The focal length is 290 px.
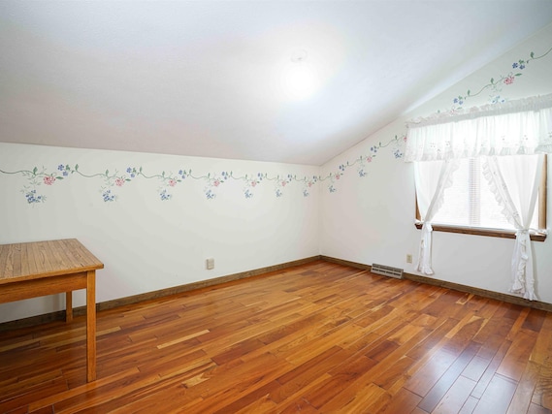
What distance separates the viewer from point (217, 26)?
1.71 m

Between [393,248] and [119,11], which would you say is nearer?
[119,11]

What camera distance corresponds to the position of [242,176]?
11.8 feet

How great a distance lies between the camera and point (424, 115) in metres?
3.49

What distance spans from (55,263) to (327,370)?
1.76 m

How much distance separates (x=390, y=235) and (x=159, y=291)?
2908mm

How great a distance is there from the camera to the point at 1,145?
212 cm

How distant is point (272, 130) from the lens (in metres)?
3.08

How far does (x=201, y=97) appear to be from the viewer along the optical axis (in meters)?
2.28

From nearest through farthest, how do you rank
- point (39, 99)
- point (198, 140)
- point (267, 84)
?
point (39, 99), point (267, 84), point (198, 140)

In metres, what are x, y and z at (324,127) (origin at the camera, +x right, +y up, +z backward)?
(0.56, 0.93, -3.37)

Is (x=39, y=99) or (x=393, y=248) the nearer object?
(x=39, y=99)

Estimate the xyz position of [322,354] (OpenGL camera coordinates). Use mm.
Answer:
(314, -1006, -1970)

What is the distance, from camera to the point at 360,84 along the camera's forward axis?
274 cm

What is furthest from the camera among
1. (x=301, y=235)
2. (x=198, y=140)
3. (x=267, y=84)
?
(x=301, y=235)

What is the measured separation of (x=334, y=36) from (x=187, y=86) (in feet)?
3.70

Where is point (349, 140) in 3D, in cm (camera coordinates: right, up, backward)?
(100, 91, -395)

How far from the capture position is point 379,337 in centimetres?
220

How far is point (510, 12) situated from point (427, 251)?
2361 millimetres

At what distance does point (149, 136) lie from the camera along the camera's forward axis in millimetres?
2559

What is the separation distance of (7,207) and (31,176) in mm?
286

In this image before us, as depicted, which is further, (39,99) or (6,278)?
(39,99)

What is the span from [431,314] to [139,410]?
242cm
